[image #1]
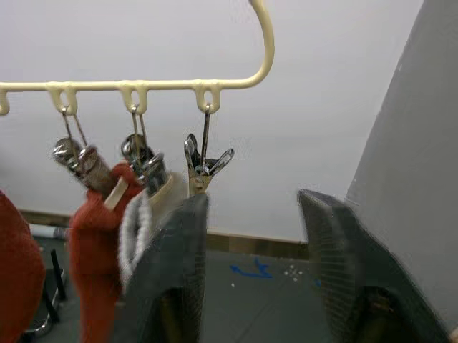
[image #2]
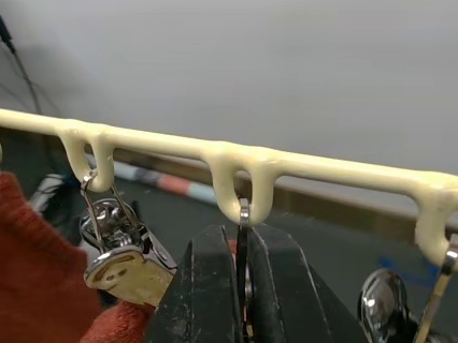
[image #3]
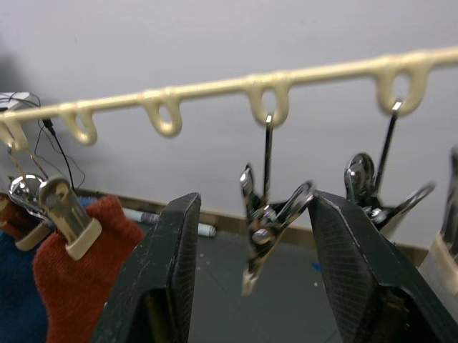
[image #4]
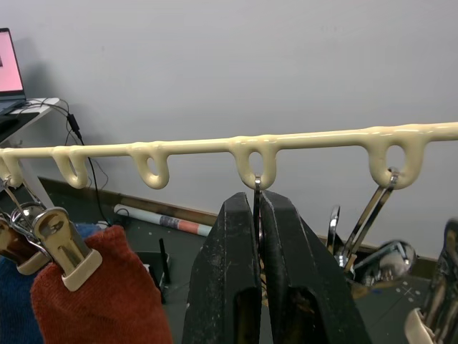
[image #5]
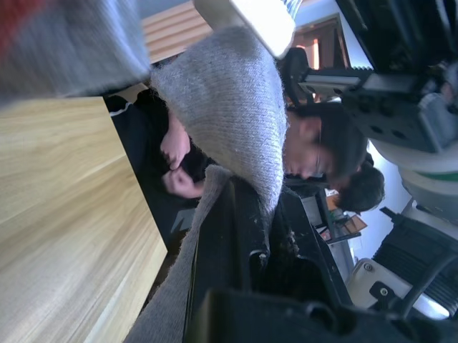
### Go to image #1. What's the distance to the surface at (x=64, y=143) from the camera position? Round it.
The depth of the surface at (x=64, y=143) is 19 centimeters.

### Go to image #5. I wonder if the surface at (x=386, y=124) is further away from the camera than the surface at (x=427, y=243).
No.

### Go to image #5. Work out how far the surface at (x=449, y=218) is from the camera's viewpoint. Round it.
By my estimate, the surface at (x=449, y=218) is 17 centimeters from the camera.

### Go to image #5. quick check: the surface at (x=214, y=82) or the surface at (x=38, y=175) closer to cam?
Measured from the camera, the closer of the surface at (x=214, y=82) and the surface at (x=38, y=175) is the surface at (x=214, y=82).

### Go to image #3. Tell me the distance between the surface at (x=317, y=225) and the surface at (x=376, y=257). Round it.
The surface at (x=317, y=225) and the surface at (x=376, y=257) sit about 3 centimeters from each other.

